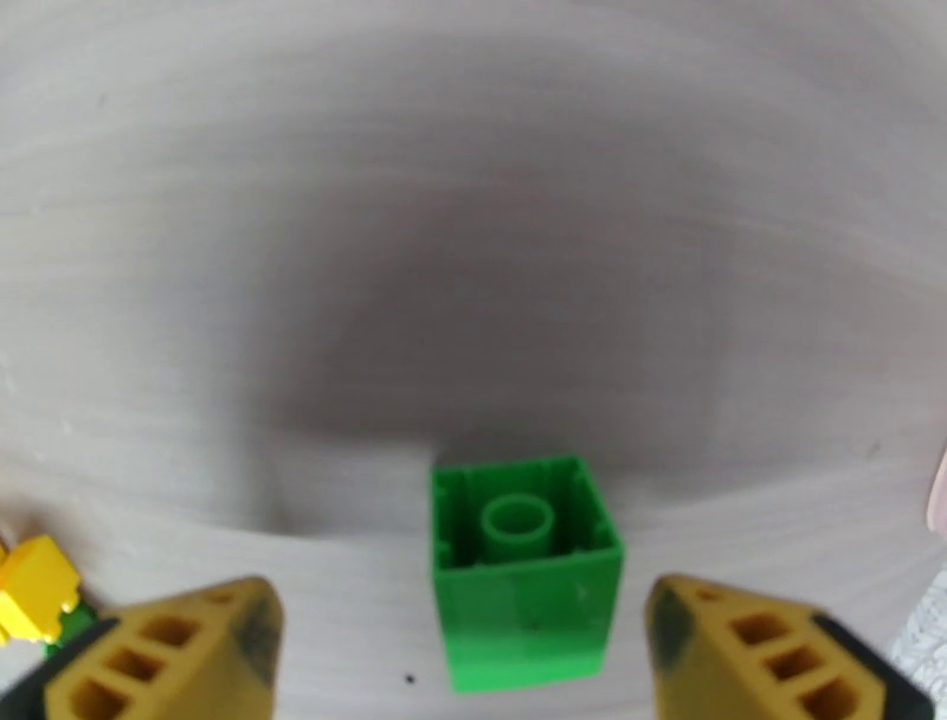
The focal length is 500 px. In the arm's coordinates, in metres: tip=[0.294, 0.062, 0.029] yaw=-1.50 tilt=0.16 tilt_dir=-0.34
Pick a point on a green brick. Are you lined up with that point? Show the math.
Green brick: at (527, 553)
Where the gripper would land: (482, 609)
Gap right in the picture ≈ 0.007 m
Gap up in the picture ≈ 0.020 m
Picture right, in the arm's axes = (cos(yaw), sin(yaw)) = (cos(-1.50), sin(-1.50)) = (0.071, -0.997)
Picture up, in the arm's axes = (-sin(yaw), cos(yaw)) = (0.997, 0.071)
Move = gap right × picture right + gap up × picture up = 0.007 × (0.071, -0.997) + 0.020 × (0.997, 0.071) = (0.020, -0.006) m
New position = tip + move = (0.294, 0.062) + (0.020, -0.006) = (0.314, 0.056) m
Distance to move = √(0.020² + (-0.006)²) = 0.021 m
Lined up (within 0.02 m)? 0.021 ≥ 0.02, so no
